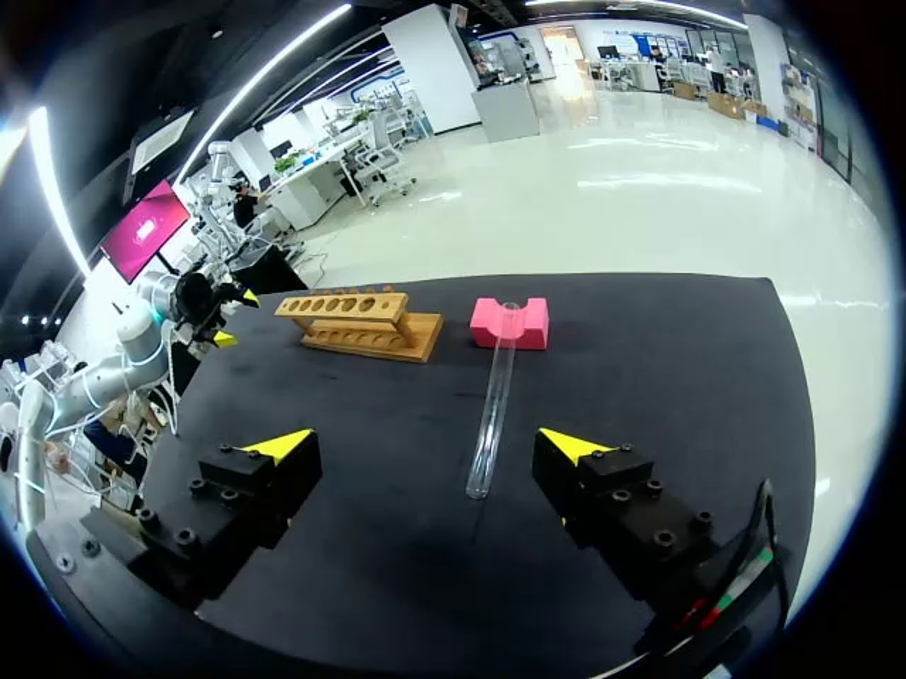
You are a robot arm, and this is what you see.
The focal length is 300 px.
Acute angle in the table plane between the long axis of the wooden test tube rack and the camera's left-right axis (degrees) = 15
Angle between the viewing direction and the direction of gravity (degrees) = 42
